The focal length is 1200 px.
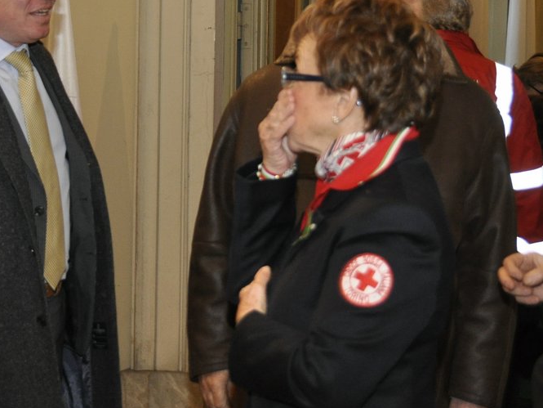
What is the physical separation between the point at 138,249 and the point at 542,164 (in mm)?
1576

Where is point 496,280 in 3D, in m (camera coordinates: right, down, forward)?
(0.48, 0.16, 2.58)

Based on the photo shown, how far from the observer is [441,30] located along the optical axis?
4.27 metres

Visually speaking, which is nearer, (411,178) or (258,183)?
(411,178)

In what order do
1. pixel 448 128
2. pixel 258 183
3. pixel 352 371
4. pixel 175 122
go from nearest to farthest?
pixel 352 371, pixel 258 183, pixel 448 128, pixel 175 122

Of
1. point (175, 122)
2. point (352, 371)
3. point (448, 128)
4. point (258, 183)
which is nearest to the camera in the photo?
point (352, 371)

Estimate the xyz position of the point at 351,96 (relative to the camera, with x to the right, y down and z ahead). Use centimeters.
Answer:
(12, -17, 186)

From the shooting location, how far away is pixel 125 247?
15.6 feet

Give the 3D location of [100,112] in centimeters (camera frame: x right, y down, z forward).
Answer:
(-68, -36, 474)

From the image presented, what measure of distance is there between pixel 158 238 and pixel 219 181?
2.03 meters

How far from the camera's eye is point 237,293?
238 cm

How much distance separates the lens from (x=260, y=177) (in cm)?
216

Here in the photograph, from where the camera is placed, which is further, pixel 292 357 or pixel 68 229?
pixel 68 229

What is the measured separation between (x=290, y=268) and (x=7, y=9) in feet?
3.20

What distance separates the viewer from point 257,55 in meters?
5.73

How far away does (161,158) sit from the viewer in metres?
4.67

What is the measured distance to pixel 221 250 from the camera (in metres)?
2.68

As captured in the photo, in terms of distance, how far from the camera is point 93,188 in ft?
8.80

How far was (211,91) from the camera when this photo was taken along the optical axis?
15.1ft

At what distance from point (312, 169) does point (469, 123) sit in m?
0.35

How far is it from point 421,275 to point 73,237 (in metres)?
1.08

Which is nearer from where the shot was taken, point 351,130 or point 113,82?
point 351,130

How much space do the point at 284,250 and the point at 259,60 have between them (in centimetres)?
363
